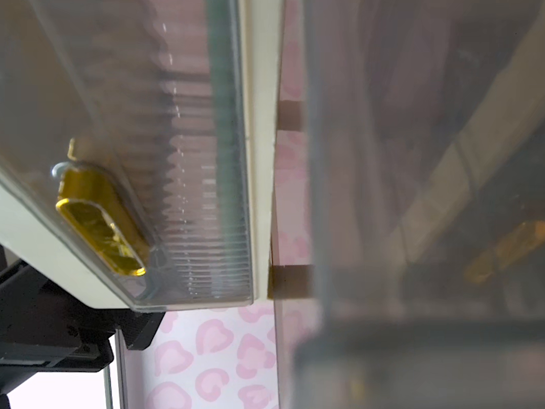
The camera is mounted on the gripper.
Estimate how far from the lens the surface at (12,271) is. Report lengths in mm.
185 millimetres
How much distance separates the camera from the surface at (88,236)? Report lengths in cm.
12.4 centimetres
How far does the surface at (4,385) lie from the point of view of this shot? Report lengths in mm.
225 millimetres
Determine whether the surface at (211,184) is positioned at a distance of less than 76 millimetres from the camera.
no
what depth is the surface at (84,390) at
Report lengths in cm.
59.0 centimetres
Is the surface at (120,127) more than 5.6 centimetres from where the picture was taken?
yes
